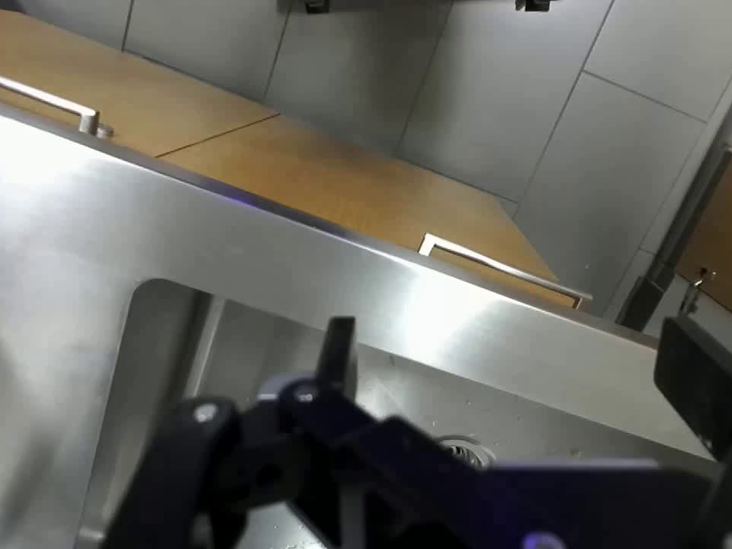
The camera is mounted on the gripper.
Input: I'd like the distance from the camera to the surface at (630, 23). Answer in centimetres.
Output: The surface at (630, 23) appears at a camera distance of 111.1 cm.
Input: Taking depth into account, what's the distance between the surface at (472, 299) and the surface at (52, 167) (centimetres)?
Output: Going straight from the surface at (472, 299) to the surface at (52, 167) covers 30.0 cm.
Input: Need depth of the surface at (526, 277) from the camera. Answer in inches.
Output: The distance from the camera to the surface at (526, 277) is 19.8 in.
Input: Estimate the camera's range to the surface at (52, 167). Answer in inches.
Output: The camera is separated from the surface at (52, 167) by 15.0 in.
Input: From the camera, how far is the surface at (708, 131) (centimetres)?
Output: In camera coordinates, the surface at (708, 131) has a depth of 117.1 cm.
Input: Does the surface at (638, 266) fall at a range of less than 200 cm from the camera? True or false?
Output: True.
